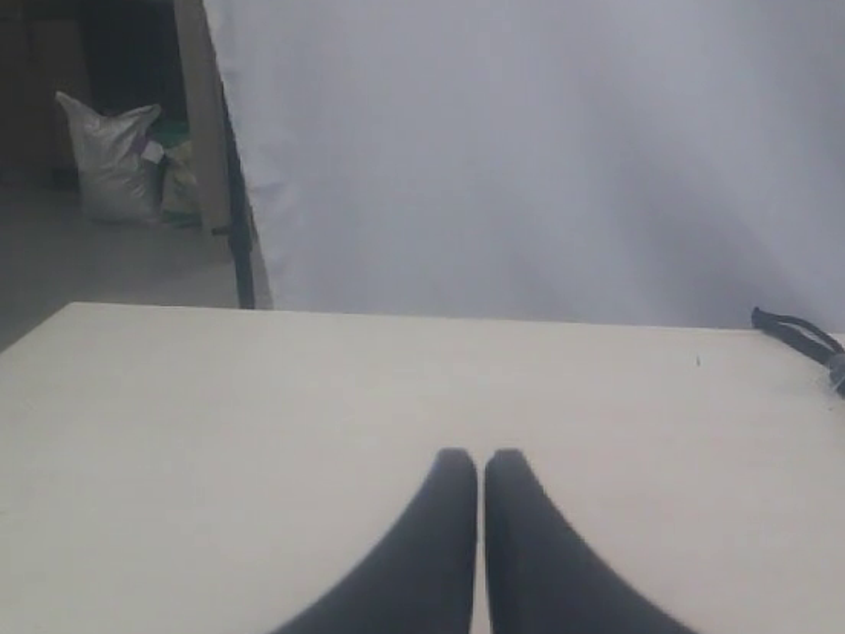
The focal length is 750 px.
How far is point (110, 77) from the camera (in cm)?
325.2
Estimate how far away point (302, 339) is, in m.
0.704
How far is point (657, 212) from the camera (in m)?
0.954
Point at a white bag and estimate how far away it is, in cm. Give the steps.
Location: (120, 186)
Edge pixels: (106, 219), (107, 117)
Size in the image = sqrt((107 - 106)**2 + (219 - 117)**2) = 102 px
True size ~ 41.5 cm
Depth = focal length * true size / size in the image = 750 * 41.5 / 102 = 305.1 cm
